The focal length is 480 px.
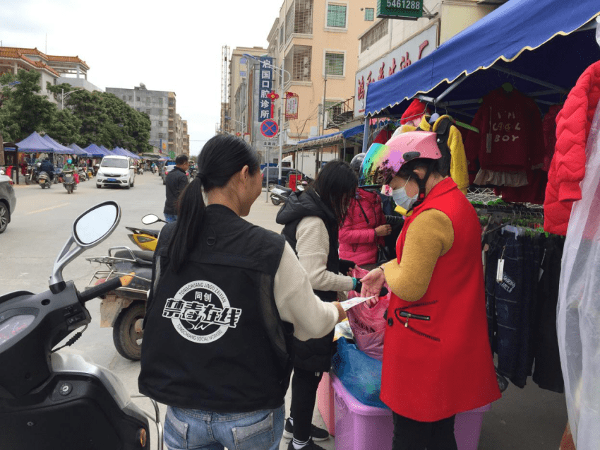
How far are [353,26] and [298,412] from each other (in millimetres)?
39286

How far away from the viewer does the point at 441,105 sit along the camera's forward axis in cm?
482

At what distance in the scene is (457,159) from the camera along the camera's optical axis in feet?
12.5

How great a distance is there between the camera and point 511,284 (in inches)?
117

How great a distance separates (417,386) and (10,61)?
5874 cm

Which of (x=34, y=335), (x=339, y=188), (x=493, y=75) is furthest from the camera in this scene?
(x=493, y=75)

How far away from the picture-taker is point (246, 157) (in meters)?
1.66

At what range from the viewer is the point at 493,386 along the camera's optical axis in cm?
223

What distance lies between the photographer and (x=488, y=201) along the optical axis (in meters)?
4.64

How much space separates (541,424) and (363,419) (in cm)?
165

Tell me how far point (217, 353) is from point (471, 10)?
39.1ft

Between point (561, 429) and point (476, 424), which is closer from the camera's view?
point (476, 424)

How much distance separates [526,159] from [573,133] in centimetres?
253

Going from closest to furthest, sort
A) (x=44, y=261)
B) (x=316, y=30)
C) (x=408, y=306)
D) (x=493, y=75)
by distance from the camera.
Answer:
(x=408, y=306) → (x=493, y=75) → (x=44, y=261) → (x=316, y=30)

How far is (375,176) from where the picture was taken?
244 cm

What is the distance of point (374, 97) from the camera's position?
4977mm

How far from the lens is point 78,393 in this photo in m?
1.48

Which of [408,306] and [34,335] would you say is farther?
[408,306]

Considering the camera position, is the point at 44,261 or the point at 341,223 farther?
the point at 44,261

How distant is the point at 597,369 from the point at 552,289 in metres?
1.31

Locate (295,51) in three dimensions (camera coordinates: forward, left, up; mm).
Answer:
(37844, 362, 13658)

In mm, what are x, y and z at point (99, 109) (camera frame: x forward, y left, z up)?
(51219, 21391, 12374)

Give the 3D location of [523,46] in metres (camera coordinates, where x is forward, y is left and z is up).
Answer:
(2.71, -1.26, 1.01)
